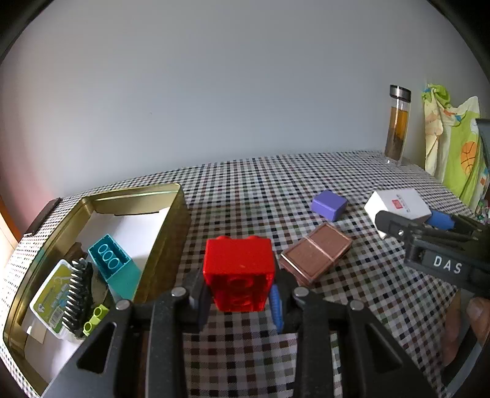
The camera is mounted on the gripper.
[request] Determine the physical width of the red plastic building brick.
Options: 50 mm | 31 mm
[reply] 31 mm
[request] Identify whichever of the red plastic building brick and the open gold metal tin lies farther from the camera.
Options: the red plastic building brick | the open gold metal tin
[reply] the open gold metal tin
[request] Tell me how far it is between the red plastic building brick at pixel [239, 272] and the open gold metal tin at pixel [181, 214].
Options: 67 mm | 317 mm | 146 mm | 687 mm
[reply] 146 mm
